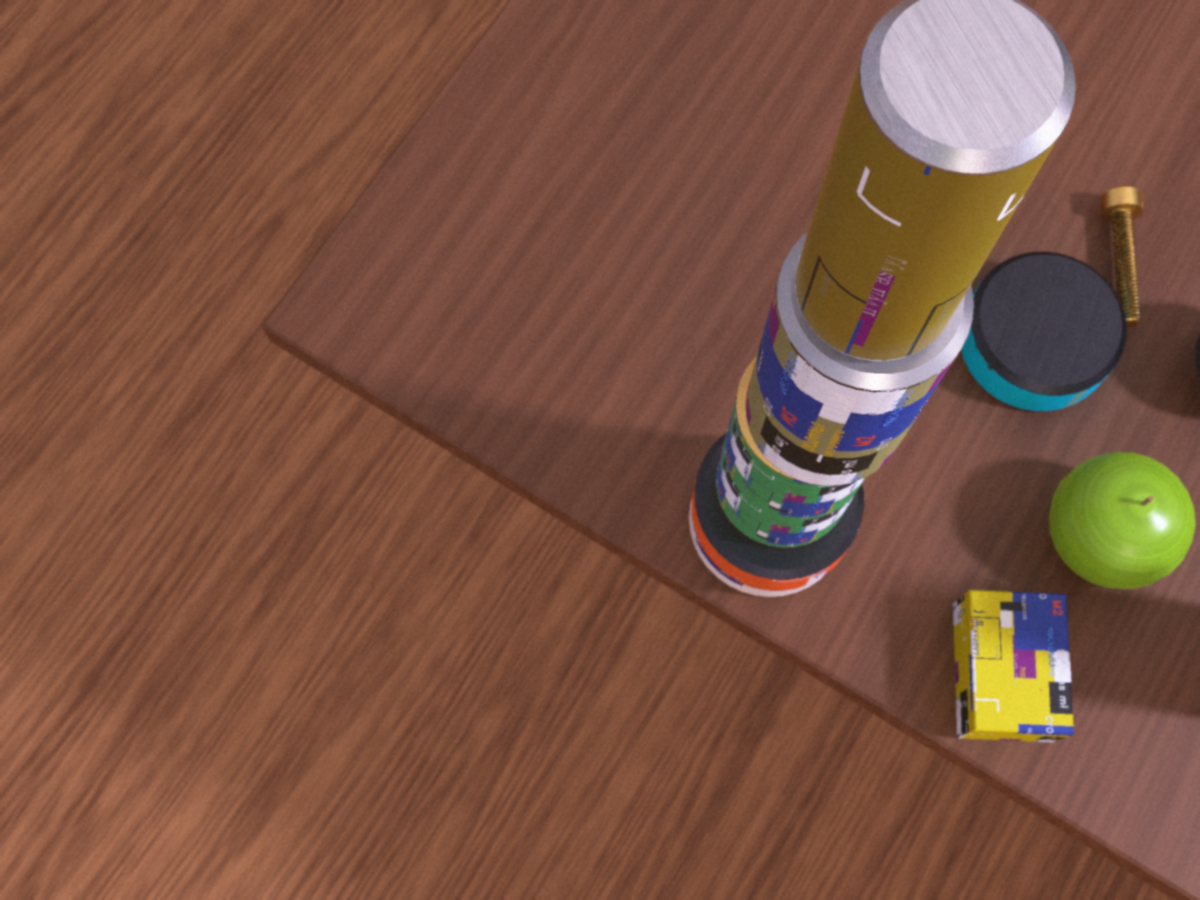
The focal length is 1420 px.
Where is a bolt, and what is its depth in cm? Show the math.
Position in the image: (1122, 217)
Edges: (1121, 186), (1121, 302)
Size in pixels = 302 - 186 = 116 px
Actual size ~ 6.8 cm
Distance = focal length * actual size / size in pixels = 1420 * 6.8 / 116 = 83.2 cm
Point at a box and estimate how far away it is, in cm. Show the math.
Position in the image: (1012, 666)
Edges: (1010, 592), (1015, 740)
Size in pixels = sqrt((1015 - 1010)**2 + (740 - 592)**2) = 148 px
Actual size ~ 7.4 cm
Distance = focal length * actual size / size in pixels = 1420 * 7.4 / 148 = 71.0 cm
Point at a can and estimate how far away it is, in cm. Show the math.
Position in the image: (1044, 331)
Edges: (1029, 409), (1063, 254)
Size in pixels = sqrt((1063 - 1029)**2 + (409 - 254)**2) = 159 px
Actual size ~ 8.8 cm
Distance = focal length * actual size / size in pixels = 1420 * 8.8 / 159 = 78.6 cm
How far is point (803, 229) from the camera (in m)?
0.83
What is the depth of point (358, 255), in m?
0.82
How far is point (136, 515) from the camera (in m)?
1.49
